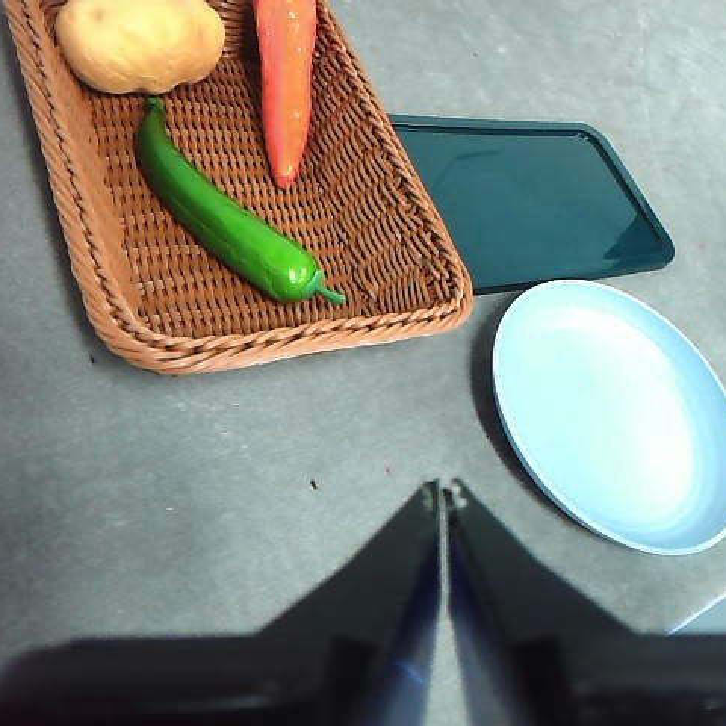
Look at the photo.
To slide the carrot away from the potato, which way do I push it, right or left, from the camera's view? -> Right.
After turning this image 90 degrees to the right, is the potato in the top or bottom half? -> Top.
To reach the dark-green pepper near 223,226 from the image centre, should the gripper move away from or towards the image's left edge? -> Towards.
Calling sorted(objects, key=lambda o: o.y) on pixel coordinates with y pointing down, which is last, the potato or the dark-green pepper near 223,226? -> The dark-green pepper.
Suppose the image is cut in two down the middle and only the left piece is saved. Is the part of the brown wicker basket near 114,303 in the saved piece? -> Yes.
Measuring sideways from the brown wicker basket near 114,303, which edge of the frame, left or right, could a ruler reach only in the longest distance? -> Right.
